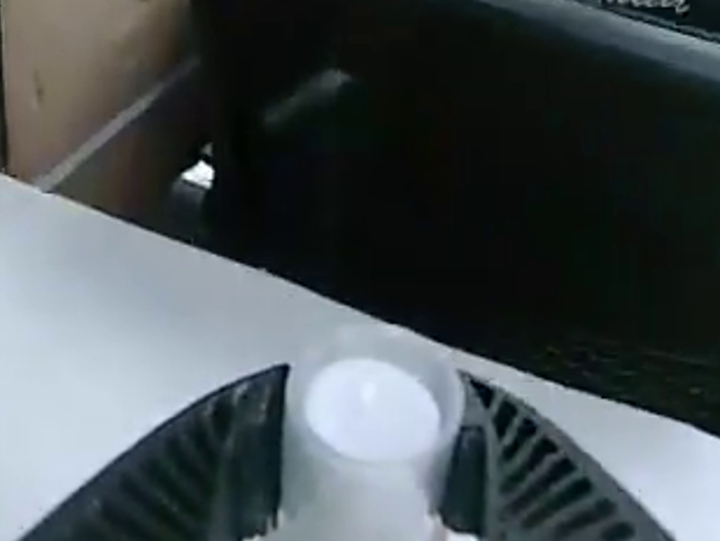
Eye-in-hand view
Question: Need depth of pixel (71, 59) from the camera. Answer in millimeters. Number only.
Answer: 1221

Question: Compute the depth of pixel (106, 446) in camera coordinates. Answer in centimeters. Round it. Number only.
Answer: 46

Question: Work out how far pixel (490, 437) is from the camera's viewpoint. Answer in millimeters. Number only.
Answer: 122

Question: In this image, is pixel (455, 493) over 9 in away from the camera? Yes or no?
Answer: No.

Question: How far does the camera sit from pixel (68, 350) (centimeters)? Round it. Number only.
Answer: 50

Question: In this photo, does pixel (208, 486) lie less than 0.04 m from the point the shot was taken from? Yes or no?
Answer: No.

